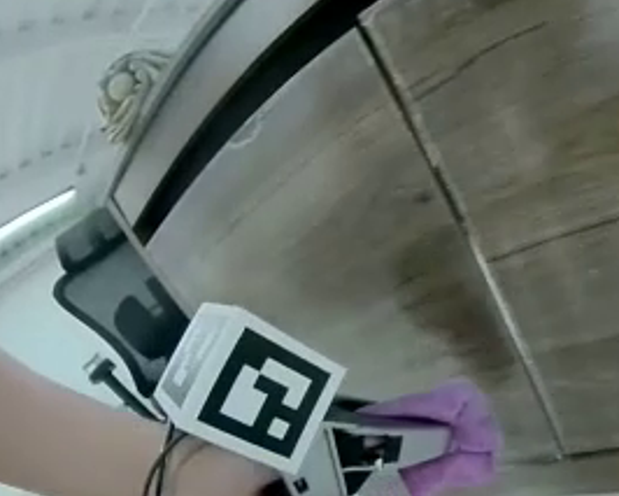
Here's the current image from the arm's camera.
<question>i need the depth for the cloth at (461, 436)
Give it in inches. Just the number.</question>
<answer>9.2</answer>
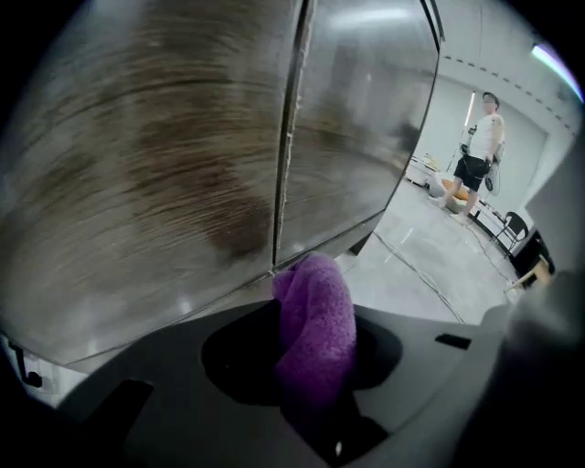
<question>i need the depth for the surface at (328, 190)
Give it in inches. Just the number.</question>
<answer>5.6</answer>
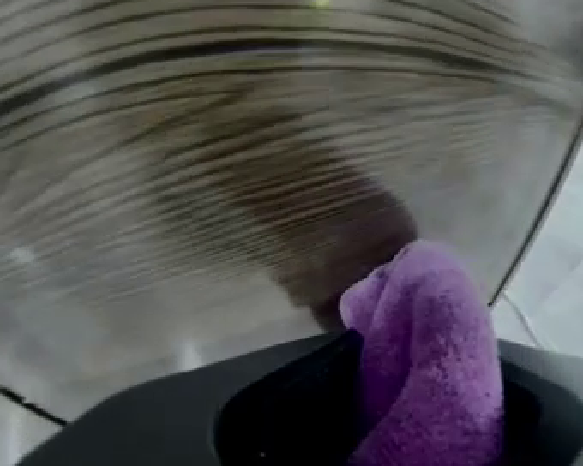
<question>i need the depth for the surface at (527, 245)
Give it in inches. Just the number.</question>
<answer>7.1</answer>
